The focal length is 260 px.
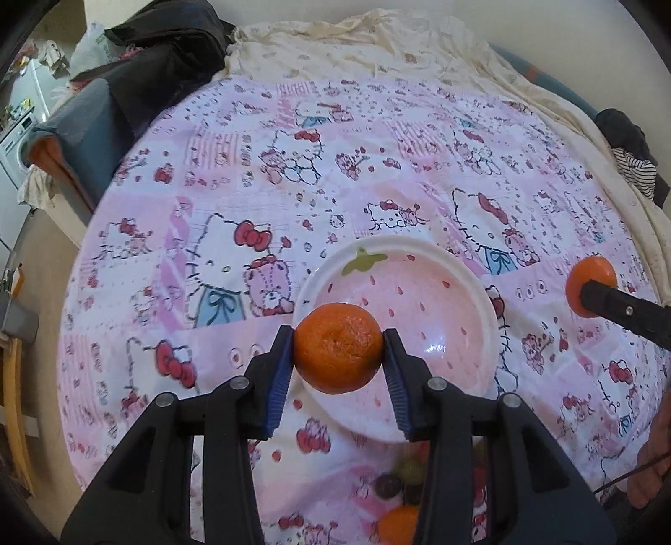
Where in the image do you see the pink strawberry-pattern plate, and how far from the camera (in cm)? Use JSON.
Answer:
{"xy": [452, 293], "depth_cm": 25.7}

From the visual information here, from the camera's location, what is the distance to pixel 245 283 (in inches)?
9.15

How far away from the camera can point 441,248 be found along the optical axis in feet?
0.861

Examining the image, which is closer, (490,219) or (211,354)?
(211,354)

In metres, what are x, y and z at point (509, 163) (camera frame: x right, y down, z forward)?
(0.333, -0.204, 0.388)

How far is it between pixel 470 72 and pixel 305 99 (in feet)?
2.641

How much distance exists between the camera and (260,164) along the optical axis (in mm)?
322

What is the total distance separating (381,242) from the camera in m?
0.265

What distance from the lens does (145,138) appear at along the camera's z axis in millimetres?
258

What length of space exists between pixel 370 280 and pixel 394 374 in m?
0.176

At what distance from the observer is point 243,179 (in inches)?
11.99

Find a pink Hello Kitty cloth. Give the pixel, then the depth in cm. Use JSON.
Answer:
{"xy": [251, 176], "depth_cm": 31.0}

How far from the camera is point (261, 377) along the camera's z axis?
0.081 metres

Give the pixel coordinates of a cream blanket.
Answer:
(377, 46)

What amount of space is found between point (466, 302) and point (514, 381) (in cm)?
10.5

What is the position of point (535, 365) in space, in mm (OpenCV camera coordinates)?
(230, 112, 219)

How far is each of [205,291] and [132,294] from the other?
8.1cm

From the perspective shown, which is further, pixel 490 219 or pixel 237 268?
pixel 490 219

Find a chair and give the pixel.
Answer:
(77, 133)

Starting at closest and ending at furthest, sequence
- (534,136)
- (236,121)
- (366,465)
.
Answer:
(366,465)
(236,121)
(534,136)

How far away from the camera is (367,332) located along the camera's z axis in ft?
0.352
